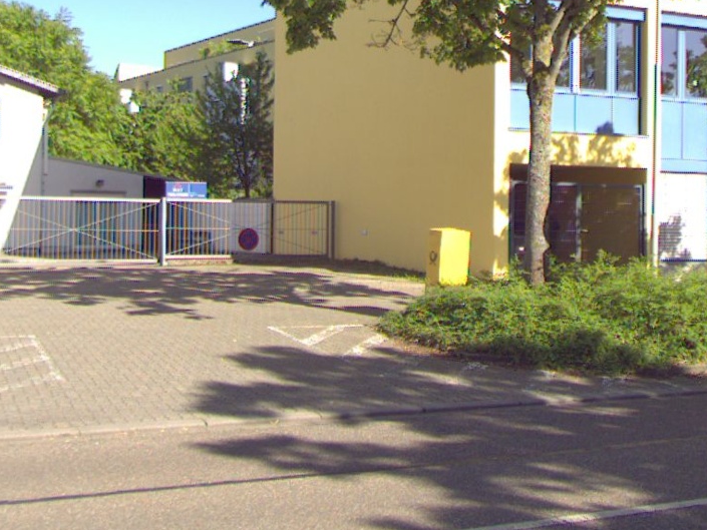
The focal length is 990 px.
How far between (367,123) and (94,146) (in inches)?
1073

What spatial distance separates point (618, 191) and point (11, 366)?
1613cm

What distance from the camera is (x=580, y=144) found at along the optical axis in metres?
21.3

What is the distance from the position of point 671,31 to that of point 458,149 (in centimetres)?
580

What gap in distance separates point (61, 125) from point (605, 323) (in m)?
41.5

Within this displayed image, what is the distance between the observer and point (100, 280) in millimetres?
18595

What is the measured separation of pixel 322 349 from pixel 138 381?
2.67 m

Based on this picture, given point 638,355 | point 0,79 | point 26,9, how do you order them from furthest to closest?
point 26,9
point 0,79
point 638,355

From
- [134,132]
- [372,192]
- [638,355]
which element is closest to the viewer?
[638,355]

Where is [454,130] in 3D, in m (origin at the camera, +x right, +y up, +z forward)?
(2.23, 2.86, 21.70)

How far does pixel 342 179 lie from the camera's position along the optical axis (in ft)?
90.1

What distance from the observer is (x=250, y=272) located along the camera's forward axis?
21.0 m

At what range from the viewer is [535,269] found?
13.0 meters

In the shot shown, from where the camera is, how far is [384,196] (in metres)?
25.0

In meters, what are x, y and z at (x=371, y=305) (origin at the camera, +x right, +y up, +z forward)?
(0.28, -0.59, 15.60)

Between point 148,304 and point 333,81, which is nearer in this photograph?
point 148,304

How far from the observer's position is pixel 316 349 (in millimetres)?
11495

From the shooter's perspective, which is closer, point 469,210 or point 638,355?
point 638,355

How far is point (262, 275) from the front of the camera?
2013 centimetres

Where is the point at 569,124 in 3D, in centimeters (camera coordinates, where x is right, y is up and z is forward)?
(464, 292, 2113)

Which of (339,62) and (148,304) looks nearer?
(148,304)

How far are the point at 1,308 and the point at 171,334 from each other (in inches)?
131

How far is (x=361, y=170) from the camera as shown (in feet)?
86.3
